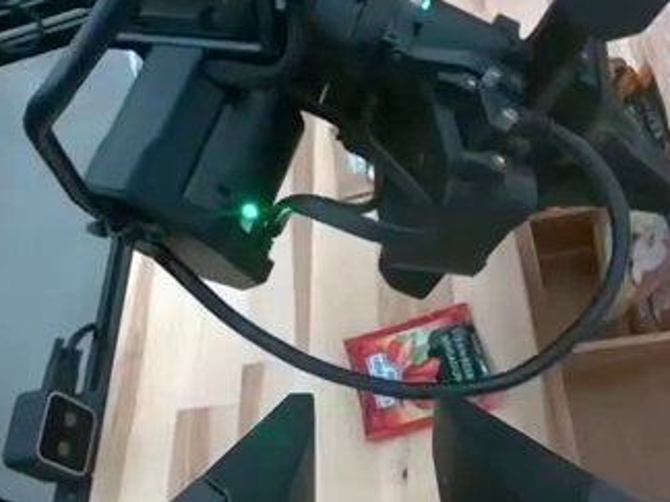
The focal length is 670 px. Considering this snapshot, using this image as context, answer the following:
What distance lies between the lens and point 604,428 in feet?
1.078

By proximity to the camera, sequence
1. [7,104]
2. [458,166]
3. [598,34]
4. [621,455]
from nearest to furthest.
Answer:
[458,166]
[598,34]
[621,455]
[7,104]

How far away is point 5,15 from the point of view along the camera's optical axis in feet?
2.324

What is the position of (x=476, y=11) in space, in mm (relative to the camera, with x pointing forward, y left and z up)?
(527, -107, 181)

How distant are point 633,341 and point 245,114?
203 millimetres

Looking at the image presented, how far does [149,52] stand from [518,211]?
134mm

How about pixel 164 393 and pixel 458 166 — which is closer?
pixel 458 166

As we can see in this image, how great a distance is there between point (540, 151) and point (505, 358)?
155 mm

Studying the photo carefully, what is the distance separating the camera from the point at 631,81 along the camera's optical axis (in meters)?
0.362

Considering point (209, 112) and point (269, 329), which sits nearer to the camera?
point (209, 112)

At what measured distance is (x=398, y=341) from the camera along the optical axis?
15.40 inches

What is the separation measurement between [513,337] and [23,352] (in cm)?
156.3

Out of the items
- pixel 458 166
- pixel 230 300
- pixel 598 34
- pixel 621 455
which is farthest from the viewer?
pixel 230 300

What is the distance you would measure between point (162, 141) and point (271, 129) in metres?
0.041

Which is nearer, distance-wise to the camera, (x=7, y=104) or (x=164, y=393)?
(x=164, y=393)

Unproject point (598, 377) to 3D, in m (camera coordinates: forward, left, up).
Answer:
(0.333, -0.130, -0.063)

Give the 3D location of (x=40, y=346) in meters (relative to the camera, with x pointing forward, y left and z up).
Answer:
(1.642, 0.741, -0.239)

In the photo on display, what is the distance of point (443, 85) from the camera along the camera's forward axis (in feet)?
0.766

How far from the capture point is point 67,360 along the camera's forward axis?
1.398 ft

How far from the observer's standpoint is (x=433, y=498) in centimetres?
34.0

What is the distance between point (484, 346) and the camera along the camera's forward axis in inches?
14.87

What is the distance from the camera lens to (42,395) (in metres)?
0.384
